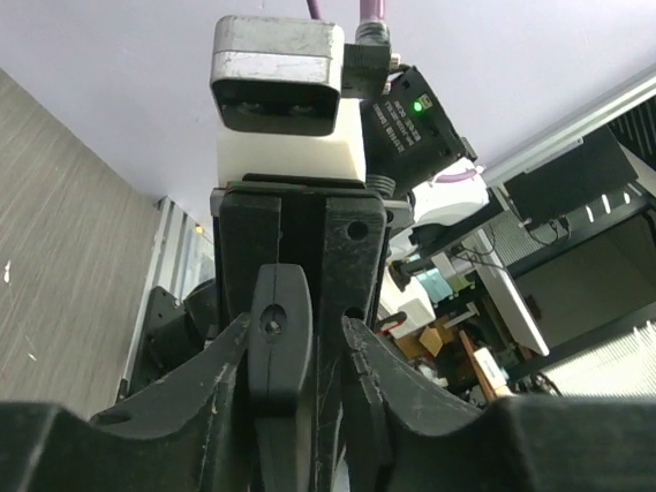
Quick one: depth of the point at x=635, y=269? 500 centimeters
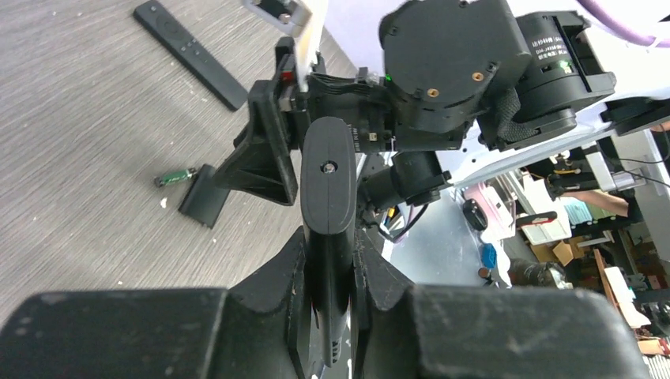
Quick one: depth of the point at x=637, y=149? 81 centimeters
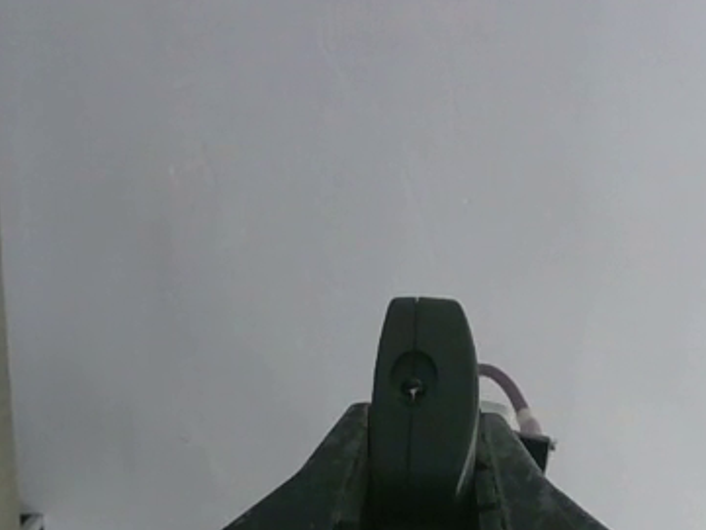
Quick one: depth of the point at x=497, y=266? 76 centimeters
